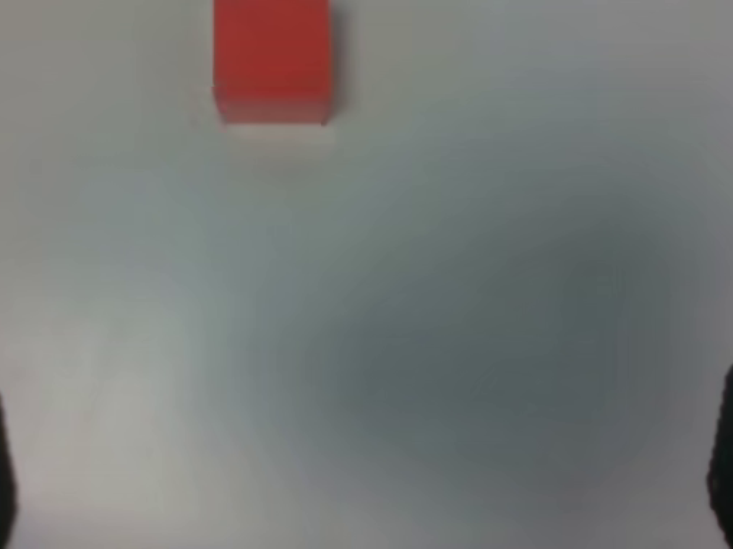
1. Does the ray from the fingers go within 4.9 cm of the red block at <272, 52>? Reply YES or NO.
YES
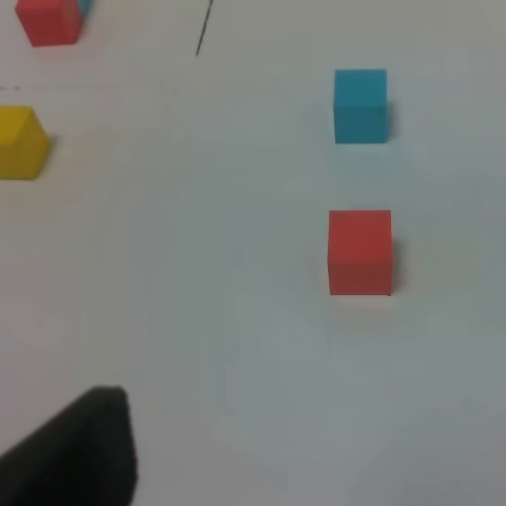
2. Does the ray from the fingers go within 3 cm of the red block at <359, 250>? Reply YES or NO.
NO
